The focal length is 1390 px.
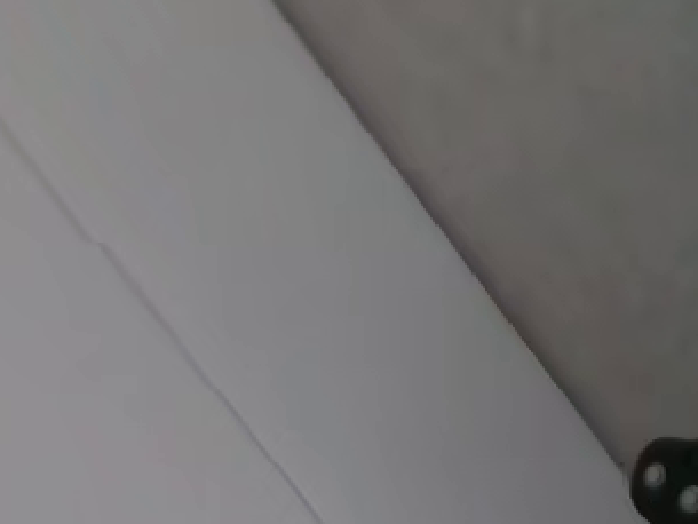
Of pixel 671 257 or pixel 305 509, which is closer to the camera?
pixel 305 509

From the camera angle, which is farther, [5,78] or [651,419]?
[651,419]

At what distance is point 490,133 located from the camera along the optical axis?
93.4cm

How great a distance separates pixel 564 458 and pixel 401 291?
18.0 centimetres

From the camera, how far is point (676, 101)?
2.905 ft

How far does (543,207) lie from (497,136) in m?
0.06

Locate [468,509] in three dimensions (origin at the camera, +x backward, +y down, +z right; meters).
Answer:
(-0.829, 0.149, 0.071)

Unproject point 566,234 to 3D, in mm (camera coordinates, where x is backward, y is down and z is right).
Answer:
(-950, -19, 149)

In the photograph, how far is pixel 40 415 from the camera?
603 millimetres

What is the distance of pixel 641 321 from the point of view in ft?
3.15

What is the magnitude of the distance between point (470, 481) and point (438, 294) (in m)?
0.14

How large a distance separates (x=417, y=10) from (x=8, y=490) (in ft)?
1.52

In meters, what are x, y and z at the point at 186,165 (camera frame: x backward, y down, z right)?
(-0.774, -0.052, -0.088)

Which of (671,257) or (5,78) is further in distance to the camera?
(671,257)

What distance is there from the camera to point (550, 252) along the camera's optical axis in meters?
0.96

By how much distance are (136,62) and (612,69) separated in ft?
0.99

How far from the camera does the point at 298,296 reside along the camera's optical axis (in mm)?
798

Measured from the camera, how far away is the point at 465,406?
34.85 inches

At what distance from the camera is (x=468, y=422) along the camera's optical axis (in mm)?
878

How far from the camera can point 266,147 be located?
0.85m

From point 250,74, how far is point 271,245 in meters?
0.13
